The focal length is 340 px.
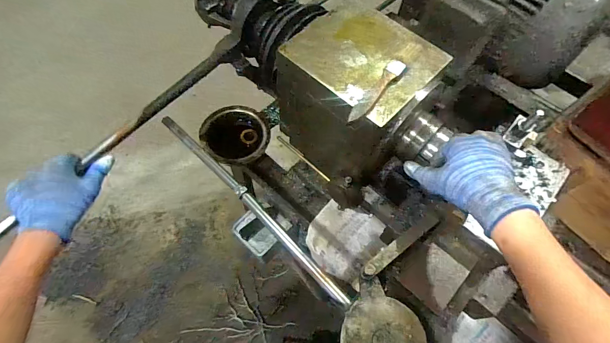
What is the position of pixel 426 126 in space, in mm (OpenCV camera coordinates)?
(160, -59, 443)

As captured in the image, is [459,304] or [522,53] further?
[522,53]

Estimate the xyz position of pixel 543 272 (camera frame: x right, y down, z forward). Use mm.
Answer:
(212, 90, 299)

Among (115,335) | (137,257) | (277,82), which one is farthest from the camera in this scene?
(137,257)

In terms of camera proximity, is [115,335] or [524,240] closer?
[524,240]

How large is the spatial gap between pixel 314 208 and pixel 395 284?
0.853ft

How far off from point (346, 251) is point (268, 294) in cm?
75.0

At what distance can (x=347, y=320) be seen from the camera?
0.409 meters

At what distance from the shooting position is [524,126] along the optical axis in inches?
17.55

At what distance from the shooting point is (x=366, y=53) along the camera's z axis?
1.427 ft

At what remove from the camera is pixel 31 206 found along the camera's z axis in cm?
40.7

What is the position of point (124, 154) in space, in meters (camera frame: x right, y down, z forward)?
(-0.620, -0.057, 1.154)

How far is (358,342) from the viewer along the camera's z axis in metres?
0.395

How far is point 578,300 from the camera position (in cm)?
27.7

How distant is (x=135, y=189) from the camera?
4.075 feet

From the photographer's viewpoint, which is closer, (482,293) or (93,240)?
(482,293)

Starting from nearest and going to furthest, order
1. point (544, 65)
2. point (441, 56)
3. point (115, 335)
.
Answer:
point (441, 56) → point (544, 65) → point (115, 335)

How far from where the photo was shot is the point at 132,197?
124.0 centimetres

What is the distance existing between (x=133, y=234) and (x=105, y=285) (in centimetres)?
19.9

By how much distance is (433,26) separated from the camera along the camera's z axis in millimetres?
626

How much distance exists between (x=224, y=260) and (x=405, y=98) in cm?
112.5

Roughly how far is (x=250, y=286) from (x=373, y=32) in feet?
3.526

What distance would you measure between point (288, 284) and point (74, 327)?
72.0cm
